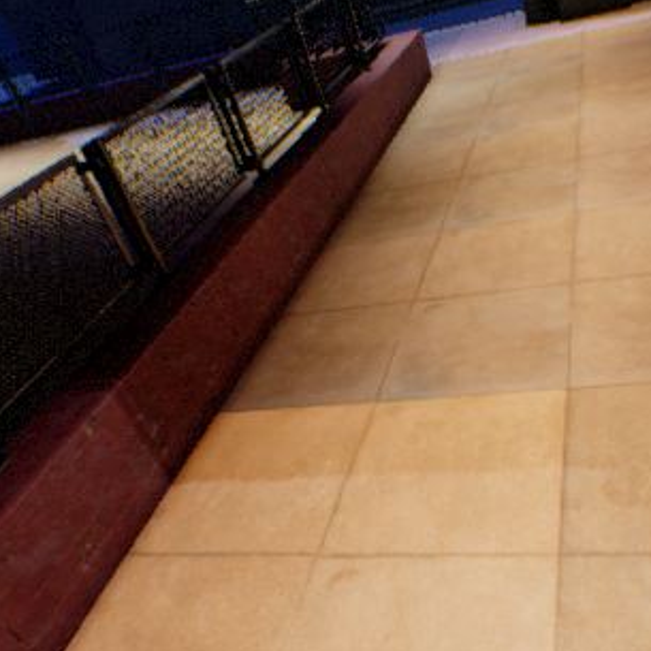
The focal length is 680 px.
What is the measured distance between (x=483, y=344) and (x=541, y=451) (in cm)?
143

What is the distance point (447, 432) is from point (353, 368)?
1350mm

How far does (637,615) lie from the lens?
10.5 feet

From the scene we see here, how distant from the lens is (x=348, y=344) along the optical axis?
20.8ft

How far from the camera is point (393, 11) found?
990 inches

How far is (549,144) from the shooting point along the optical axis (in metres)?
9.01

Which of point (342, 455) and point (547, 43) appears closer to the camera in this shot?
point (342, 455)

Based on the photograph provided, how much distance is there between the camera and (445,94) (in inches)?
499

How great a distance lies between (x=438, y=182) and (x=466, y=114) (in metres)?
2.85

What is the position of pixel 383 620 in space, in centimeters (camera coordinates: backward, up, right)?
(-375, -166, 34)

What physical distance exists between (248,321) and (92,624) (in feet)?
9.91

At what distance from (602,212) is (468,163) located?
9.17ft

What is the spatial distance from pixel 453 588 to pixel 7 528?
2.57 m

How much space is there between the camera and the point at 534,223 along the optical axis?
23.6 ft

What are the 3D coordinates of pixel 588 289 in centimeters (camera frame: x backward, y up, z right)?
(-581, 32, 235)

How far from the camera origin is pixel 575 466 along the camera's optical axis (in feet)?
13.7

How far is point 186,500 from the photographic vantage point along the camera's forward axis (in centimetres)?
524

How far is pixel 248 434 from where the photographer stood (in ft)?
18.7

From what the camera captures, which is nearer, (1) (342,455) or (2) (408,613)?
(2) (408,613)

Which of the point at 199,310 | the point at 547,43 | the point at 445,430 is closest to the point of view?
the point at 445,430

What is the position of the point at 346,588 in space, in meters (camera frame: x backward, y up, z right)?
(-4.03, -1.57, 0.15)

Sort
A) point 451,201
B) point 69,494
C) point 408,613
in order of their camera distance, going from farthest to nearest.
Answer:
1. point 451,201
2. point 69,494
3. point 408,613

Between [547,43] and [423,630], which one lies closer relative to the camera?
[423,630]
